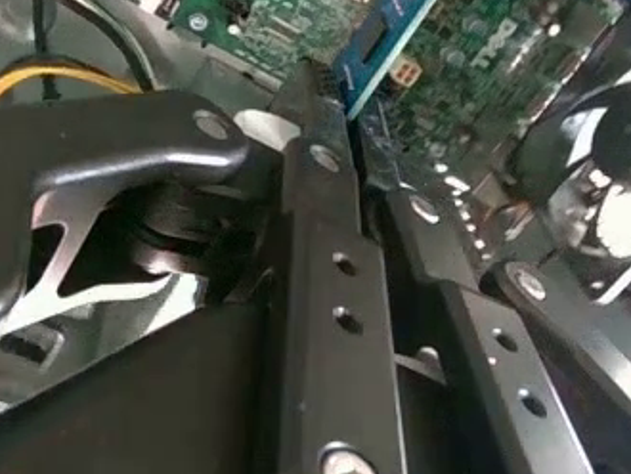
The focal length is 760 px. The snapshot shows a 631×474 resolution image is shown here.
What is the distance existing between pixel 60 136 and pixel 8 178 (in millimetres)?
13

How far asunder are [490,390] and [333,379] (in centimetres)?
2.0

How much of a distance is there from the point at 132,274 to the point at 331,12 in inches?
9.58

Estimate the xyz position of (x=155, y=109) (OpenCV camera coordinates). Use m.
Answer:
(-0.024, -0.019, 0.111)

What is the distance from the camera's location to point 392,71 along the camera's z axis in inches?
13.20

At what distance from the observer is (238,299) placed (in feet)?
0.360

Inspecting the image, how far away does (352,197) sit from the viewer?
119 millimetres

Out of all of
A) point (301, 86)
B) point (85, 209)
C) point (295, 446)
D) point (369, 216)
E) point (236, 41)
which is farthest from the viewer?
point (236, 41)

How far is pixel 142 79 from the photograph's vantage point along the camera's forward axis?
0.324m

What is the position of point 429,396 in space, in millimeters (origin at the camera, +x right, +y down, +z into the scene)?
(13, 19, 93)

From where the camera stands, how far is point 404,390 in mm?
93

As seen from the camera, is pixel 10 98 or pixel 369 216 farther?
pixel 10 98

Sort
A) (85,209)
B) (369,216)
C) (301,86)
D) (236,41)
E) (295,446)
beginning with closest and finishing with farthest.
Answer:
(295,446) → (85,209) → (369,216) → (301,86) → (236,41)

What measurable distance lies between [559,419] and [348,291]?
0.027m

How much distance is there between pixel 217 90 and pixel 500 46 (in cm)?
13.2

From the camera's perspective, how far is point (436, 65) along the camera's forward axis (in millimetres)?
349

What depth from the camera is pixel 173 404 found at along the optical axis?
7.5cm

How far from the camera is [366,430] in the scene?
0.074m

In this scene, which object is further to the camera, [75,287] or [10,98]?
[10,98]

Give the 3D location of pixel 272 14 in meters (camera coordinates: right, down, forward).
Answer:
(-0.019, -0.098, 0.326)

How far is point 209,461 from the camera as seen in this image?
0.236ft

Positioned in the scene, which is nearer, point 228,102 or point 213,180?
point 213,180
